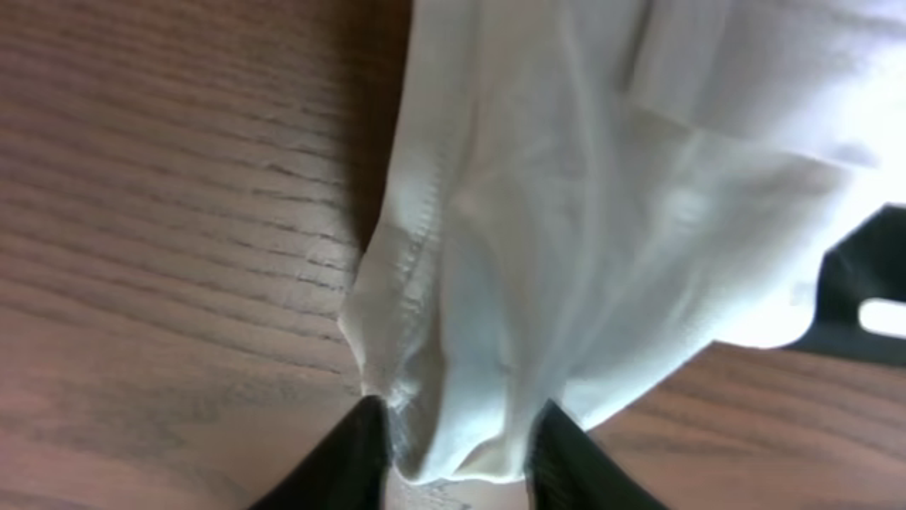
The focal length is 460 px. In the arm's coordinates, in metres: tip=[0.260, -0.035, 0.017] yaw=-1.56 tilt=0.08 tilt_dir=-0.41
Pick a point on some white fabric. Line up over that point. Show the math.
White fabric: at (617, 211)
Where the gripper would land: (452, 418)
Error right in the picture: about 0.031 m
Error up in the picture: about 0.042 m
Picture right, in the arm's axes = (cos(yaw), sin(yaw)) = (cos(-1.56), sin(-1.56)) = (0.011, -1.000)
Picture up, in the arm's axes = (-sin(yaw), cos(yaw)) = (1.000, 0.011)
Move = error right * picture right + error up * picture up = 0.031 * (0.011, -1.000) + 0.042 * (1.000, 0.011) = (0.042, -0.031) m
New position = tip + move = (0.260, -0.035) + (0.042, -0.031) = (0.302, -0.066) m
Distance to move = sqrt(0.042^2 + (-0.031)^2) = 0.052 m
Lined up already (within 0.02 m)? 0.052 >= 0.02, so no
